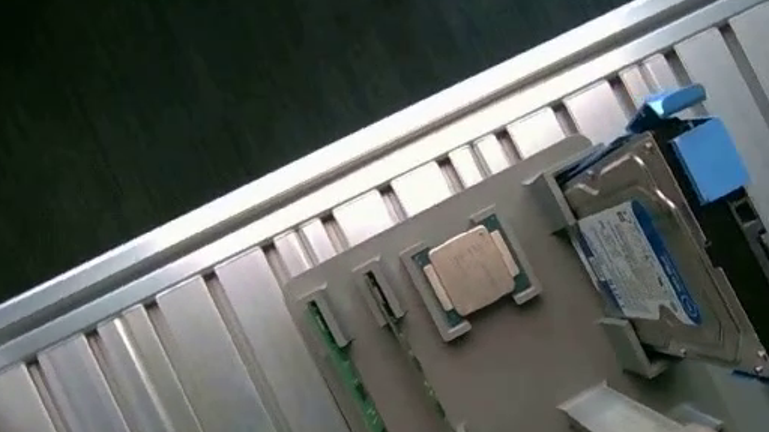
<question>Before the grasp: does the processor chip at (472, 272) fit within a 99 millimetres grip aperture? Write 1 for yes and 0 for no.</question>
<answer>1</answer>
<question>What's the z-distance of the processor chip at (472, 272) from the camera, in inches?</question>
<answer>13.4 inches</answer>
